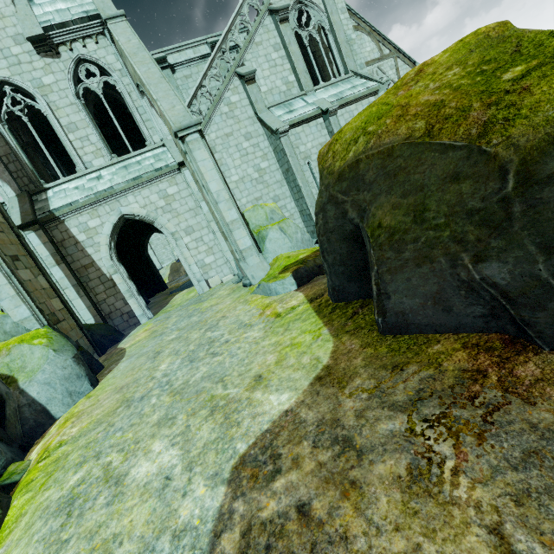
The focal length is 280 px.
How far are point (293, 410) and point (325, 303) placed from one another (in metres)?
2.79

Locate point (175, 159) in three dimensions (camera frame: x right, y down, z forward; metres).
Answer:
(-4.58, -5.28, 12.47)

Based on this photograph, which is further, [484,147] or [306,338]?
[306,338]

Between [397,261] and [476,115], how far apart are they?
1.86m

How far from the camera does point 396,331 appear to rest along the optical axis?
145 inches

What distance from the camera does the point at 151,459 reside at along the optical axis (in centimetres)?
355

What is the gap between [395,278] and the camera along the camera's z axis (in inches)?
140

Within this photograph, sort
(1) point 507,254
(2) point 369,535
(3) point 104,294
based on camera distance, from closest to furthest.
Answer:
(2) point 369,535, (1) point 507,254, (3) point 104,294

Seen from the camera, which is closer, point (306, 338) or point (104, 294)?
point (306, 338)

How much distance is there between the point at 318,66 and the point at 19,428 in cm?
2306

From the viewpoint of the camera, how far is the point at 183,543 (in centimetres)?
235

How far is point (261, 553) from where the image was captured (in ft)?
6.61

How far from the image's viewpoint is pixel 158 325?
431 inches

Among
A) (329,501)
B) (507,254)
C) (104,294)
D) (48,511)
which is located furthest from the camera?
(104,294)

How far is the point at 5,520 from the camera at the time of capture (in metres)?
3.93

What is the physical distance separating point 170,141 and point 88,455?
12.8 metres

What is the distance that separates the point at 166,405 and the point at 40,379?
4106mm

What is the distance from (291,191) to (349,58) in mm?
8559

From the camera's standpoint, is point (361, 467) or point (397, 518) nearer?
point (397, 518)

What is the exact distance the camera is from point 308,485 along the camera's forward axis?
7.64 feet

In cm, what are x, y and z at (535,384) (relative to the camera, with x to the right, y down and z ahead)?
(211, 88, 227)

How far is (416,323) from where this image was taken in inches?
137

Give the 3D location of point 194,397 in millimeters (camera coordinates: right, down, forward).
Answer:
(-1348, 1969, 4516)
